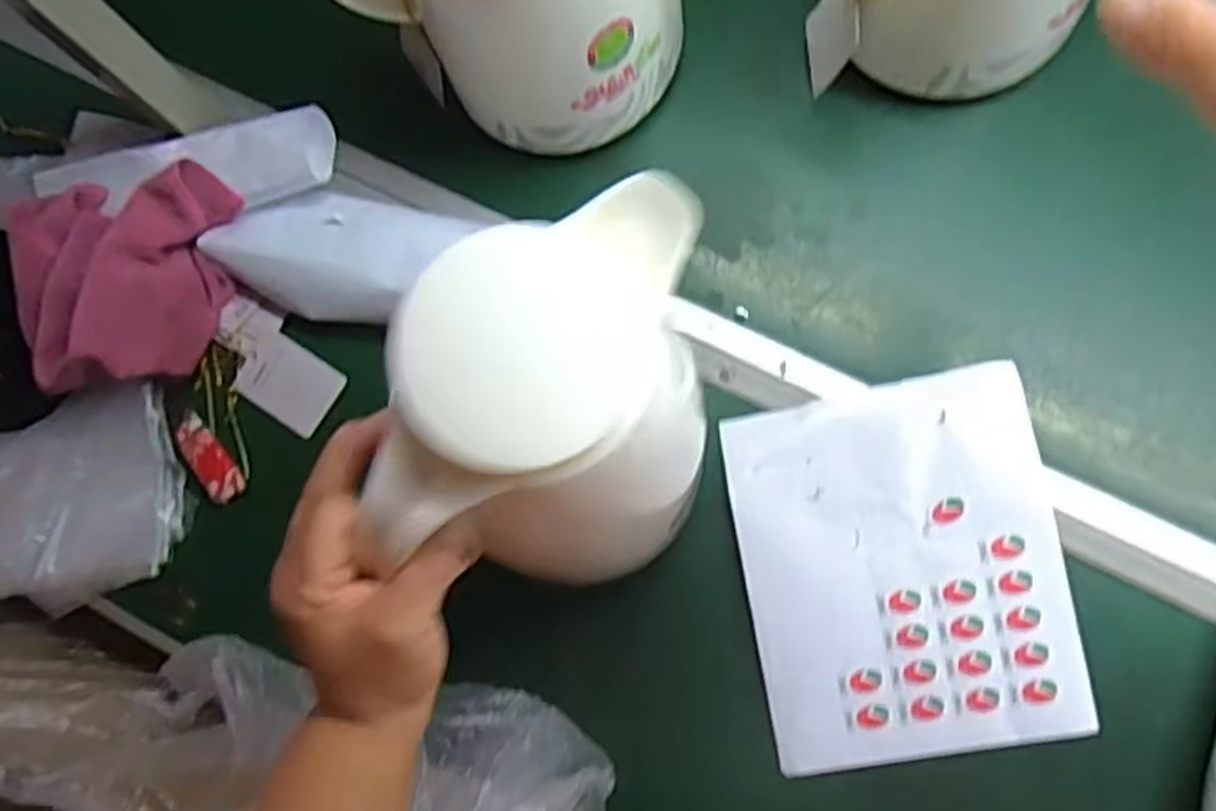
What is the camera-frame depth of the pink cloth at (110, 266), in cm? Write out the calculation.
Edge pixels: (12, 279), (231, 281)
Actual size across the line of sight ≈ 14.8 cm
Apparent size = sqrt((231 - 12)^2 + (281 - 279)^2) = 219 px
Focal length ≈ 850 px
Distance from the camera = focal length * actual size / apparent size = 850 * 14.8 / 219 = 57.4 cm
